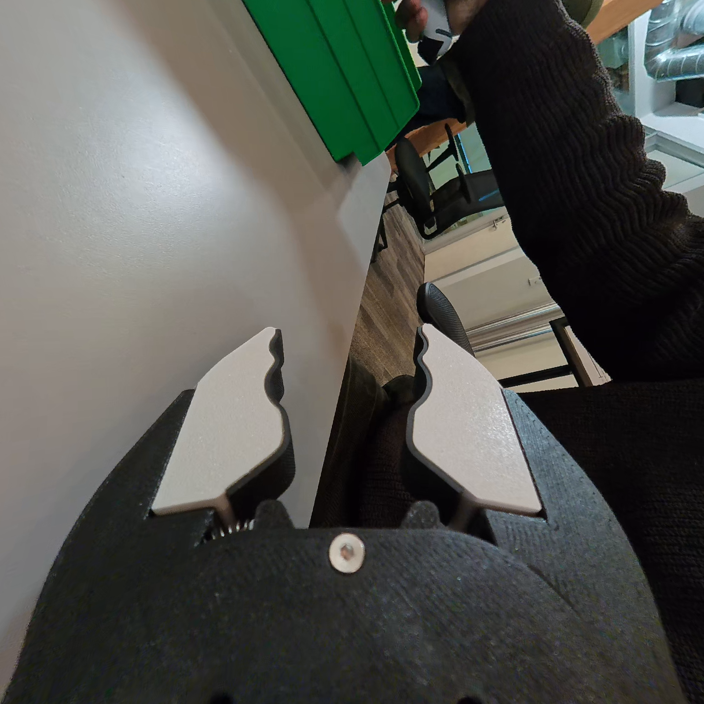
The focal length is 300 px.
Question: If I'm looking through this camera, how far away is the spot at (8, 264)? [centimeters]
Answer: Roughly 9.0 cm from the viewpoint.

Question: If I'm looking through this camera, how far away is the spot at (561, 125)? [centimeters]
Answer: Roughly 31.1 cm from the viewpoint.

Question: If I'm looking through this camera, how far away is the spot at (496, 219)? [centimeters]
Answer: Roughly 355.9 cm from the viewpoint.

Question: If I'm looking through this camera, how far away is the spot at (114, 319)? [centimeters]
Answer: Roughly 11.0 cm from the viewpoint.

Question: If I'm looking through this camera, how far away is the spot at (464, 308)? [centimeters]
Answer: Roughly 321.8 cm from the viewpoint.

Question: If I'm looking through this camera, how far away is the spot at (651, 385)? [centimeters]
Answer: Roughly 27.2 cm from the viewpoint.

